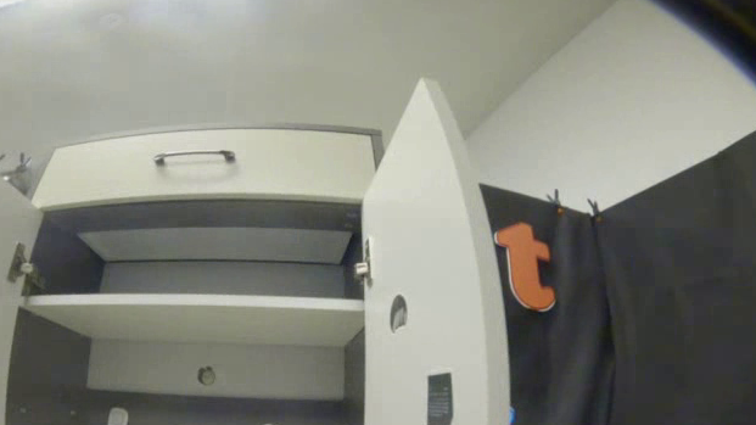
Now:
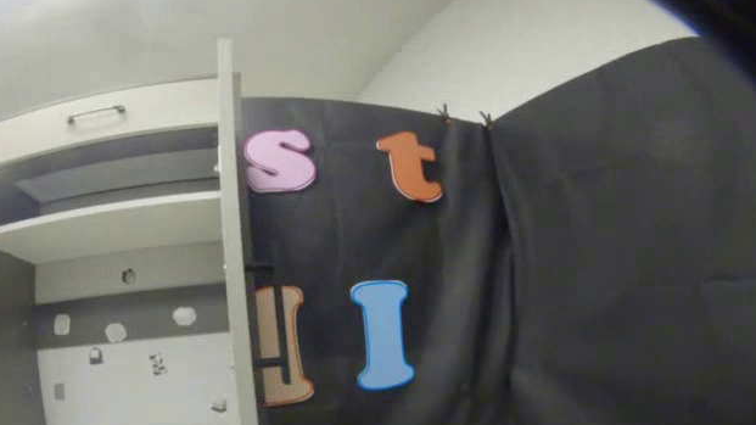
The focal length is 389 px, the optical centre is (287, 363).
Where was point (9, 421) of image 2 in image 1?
out of view
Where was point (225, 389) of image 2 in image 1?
out of view
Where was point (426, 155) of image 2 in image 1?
[541, 253]
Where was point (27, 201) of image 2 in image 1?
[88, 256]
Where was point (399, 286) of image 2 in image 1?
hidden
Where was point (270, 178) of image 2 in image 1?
hidden
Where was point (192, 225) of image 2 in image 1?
[307, 330]
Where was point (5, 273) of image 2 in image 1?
[52, 347]
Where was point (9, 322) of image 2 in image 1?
[52, 406]
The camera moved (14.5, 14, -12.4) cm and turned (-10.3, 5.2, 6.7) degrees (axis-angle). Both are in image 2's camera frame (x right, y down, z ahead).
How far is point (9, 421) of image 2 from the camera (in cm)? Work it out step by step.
Match in image 1: out of view, so can't triangulate
Estimated depth ~ 62.6 cm
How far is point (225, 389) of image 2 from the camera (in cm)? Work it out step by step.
Match in image 1: out of view, so can't triangulate
Estimated depth ~ 85.5 cm
